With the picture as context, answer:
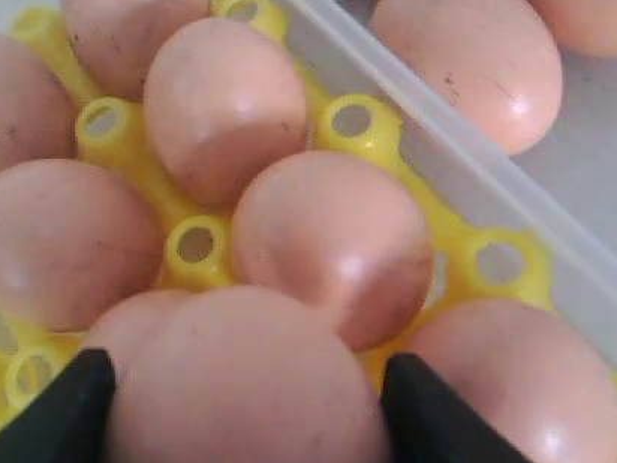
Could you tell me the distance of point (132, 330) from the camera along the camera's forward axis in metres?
0.14

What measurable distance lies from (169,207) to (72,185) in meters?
0.03

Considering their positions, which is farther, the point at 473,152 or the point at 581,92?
the point at 581,92

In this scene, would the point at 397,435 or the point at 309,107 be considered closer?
the point at 397,435

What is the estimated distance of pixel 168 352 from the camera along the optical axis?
98mm

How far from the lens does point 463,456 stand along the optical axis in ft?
0.29

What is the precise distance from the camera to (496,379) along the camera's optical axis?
0.13 meters

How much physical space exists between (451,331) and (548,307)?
0.117ft

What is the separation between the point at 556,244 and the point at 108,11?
0.413ft

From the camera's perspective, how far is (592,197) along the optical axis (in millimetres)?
207

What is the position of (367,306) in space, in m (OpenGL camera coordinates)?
(0.012, -0.015, -0.155)

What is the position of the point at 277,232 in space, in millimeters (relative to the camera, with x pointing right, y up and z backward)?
(-6, 0, -152)

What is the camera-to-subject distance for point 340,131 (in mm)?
184

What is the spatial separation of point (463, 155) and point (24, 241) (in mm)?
99

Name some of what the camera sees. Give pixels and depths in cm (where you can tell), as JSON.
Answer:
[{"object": "brown egg", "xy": [250, 454], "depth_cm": 8.8}, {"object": "clear box", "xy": [482, 200]}]

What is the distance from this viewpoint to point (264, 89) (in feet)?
0.56

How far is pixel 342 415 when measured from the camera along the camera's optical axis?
96 mm

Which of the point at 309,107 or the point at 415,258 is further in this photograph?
the point at 309,107
